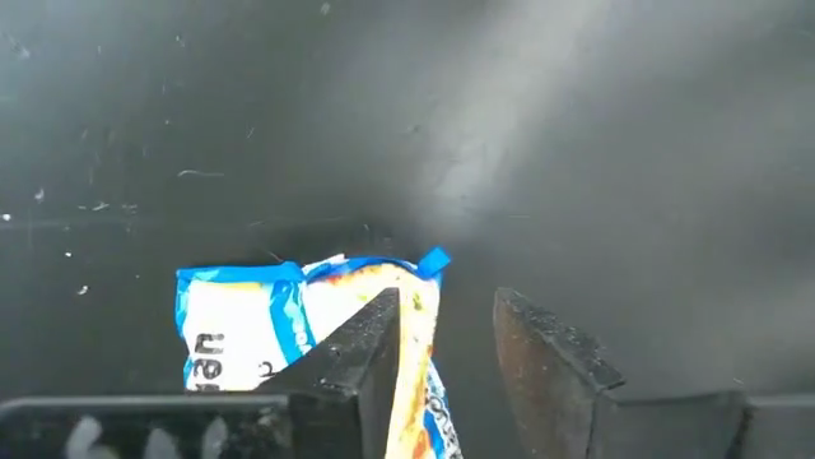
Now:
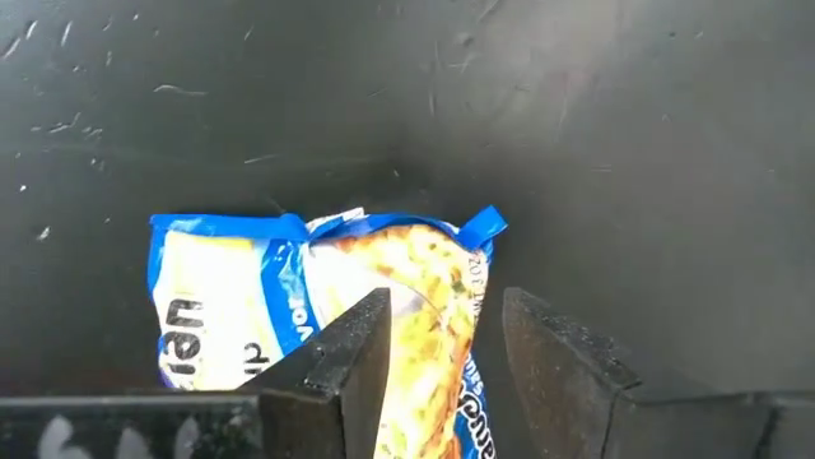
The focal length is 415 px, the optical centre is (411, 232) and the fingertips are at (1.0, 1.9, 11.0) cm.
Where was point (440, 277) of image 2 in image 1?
[405, 301]
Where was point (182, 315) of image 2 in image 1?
[206, 345]
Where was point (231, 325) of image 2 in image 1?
[247, 349]
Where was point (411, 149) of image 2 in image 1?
[376, 208]
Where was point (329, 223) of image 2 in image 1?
[318, 267]
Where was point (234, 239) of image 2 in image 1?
[246, 283]
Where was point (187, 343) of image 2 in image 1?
[212, 366]
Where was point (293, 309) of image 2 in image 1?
[296, 333]
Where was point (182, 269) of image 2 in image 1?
[205, 309]
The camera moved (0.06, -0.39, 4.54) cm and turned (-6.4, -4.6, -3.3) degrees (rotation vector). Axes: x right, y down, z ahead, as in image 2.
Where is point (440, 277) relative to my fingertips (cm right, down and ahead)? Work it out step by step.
Match in image 1: (405, 301)
Lens distortion: small
Without the rotation = (405, 301) rotated by (6.4, 4.6, 3.3) degrees = (436, 255)
Disparity in y = 255 - 277 = -22 px
Pixels from centre = 255 - 232 = 23 px
Depth = (focal length * move down - pixels from centre * move ahead) / disparity = (415 * (-0.39) - 23 * 4.54) / (-22) = (-161.85 - 104.42) / (-22) = -266.27 / (-22) = 12.1 cm
Right of the camera = (x - centre x) * depth / focal length = (440 - 411) * 12.1 / 415 = 0.8 cm
Down from the camera = (y - centre y) * depth / focal length = (277 - 232) * 12.1 / 415 = 1.3 cm
From the fingertips = (right, down, depth) - fingertips = (0.8, 1.3, 12.1) - (1.0, 1.9, 11.0) = (-0.2, -0.6, 1.1) cm
Would the fingertips close on that exact spot? maybe
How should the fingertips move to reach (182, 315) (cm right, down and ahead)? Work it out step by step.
Match in image 1: (206, 345)
Lens distortion: small
Without the rotation = (206, 345) rotated by (6.4, 4.6, 3.3) degrees = (245, 283)
Disparity in x = 245 - 182 = 63 px
Pixels from centre = 245 - 411 = -166 px
Depth = (focal length * move right - pixels from centre * move ahead) / disparity = (415 * 0.06 - (-166) * 4.54) / 63 = (24.9 - (-753.64)) / 63 = 778.54 / 63 = 12.4 cm
Right of the camera = (x - centre x) * depth / focal length = (182 - 411) * 12.4 / 415 = -6.8 cm
Down from the camera = (y - centre y) * depth / focal length = (315 - 232) * 12.4 / 415 = 2.5 cm
From the fingertips = (right, down, depth) - fingertips = (-6.8, 2.5, 12.4) - (1.0, 1.9, 11.0) = (-7.8, 0.6, 1.4) cm
Would the fingertips close on that exact spot? no
